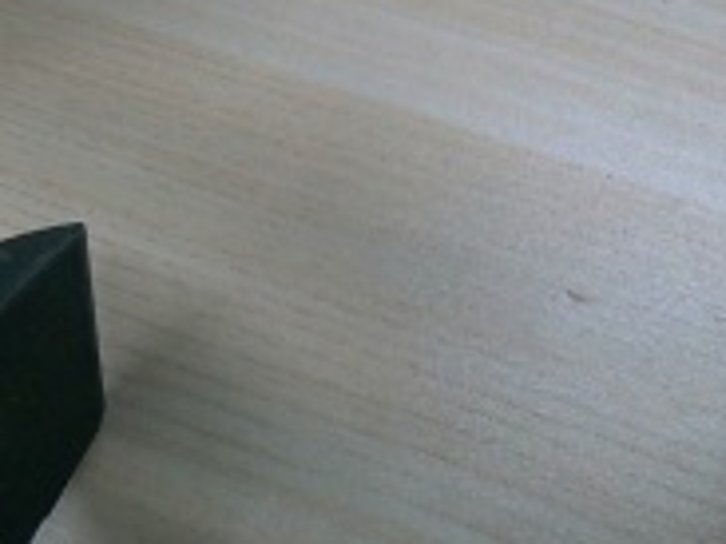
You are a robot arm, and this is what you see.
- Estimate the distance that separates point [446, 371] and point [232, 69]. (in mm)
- 53 millimeters
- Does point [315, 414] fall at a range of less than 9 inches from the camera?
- yes
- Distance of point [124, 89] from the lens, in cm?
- 12.0 centimeters
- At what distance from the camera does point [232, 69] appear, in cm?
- 12.1 centimeters
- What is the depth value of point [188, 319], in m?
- 0.106 meters
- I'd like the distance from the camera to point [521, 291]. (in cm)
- 10.6 centimeters
